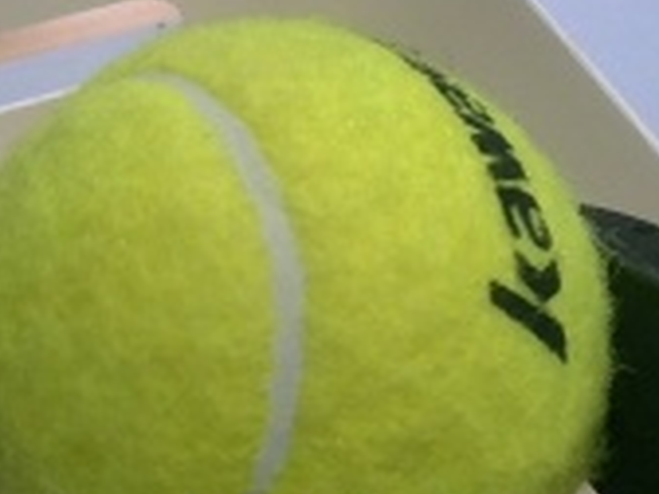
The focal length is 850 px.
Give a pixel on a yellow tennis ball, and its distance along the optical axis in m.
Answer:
(272, 343), 0.072 m

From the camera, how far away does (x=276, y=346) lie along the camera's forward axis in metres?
0.072

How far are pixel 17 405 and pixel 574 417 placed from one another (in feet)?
0.177

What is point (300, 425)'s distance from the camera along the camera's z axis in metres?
0.072

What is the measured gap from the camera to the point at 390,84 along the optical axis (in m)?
0.085

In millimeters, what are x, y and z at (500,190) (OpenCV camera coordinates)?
(15, -5, 83)

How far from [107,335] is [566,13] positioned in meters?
0.368

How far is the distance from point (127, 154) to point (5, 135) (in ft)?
0.570

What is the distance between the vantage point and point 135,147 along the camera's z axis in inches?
3.05

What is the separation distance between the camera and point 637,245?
0.102 m

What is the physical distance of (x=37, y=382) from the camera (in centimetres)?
7.7

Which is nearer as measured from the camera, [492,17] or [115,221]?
[115,221]

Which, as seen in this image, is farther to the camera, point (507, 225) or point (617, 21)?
point (617, 21)

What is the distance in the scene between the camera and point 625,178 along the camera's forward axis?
16.6 centimetres

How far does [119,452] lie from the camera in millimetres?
74

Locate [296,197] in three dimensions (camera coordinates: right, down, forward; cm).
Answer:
(-0.3, -0.4, 7.5)

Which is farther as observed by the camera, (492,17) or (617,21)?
(617,21)

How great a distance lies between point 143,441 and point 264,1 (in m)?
0.180
